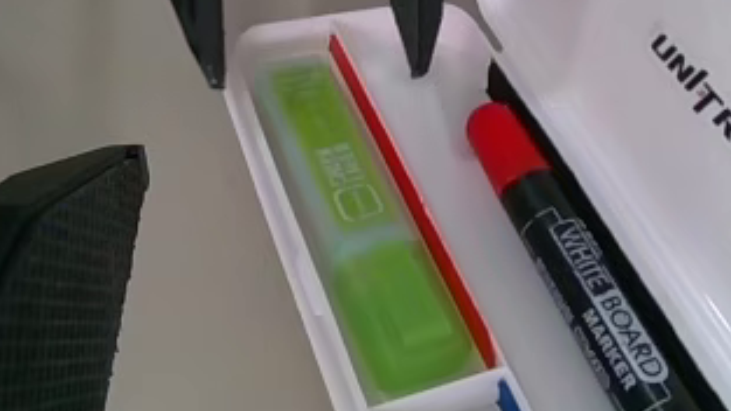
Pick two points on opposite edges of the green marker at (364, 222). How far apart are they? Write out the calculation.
True size ≈ 2.5 cm
Edges: (310, 245), (401, 207)
Size in pixels = √((401 − 310)² + (245 − 207)²) = 99 px
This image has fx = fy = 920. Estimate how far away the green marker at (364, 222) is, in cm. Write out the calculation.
Distance from the camera = focal length × true size ÷ size in pixels = 920 × 2.5 ÷ 99 = 23.2 cm
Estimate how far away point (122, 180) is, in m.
0.10
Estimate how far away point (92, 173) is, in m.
0.09
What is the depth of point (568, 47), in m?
0.27
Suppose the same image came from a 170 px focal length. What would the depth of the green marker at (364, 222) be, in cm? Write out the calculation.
Distance from the camera = focal length × true size ÷ size in pixels = 170 × 2.5 ÷ 99 = 4.3 cm
